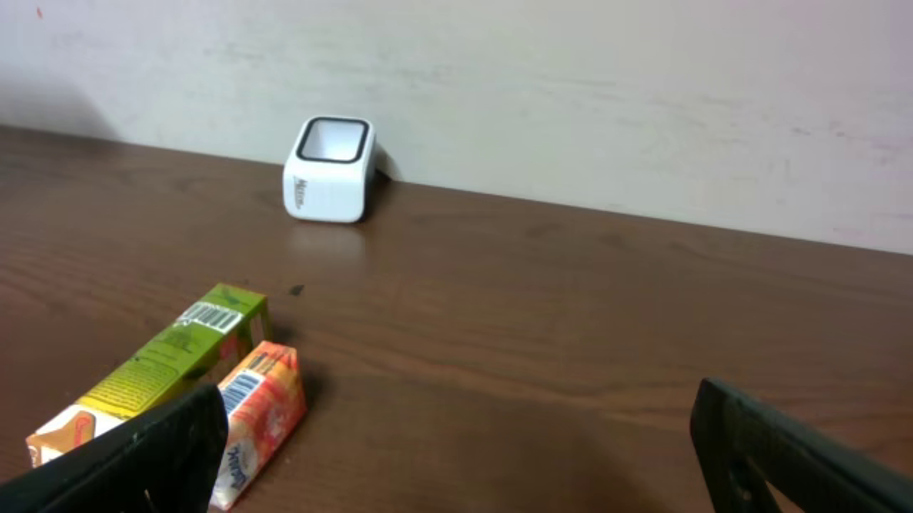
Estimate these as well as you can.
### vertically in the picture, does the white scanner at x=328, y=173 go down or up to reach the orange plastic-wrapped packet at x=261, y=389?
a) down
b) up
a

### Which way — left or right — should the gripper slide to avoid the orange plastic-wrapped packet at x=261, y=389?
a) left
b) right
b

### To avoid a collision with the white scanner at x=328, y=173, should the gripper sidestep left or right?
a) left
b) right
b

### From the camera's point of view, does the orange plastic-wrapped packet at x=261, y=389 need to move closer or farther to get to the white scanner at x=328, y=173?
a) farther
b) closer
a

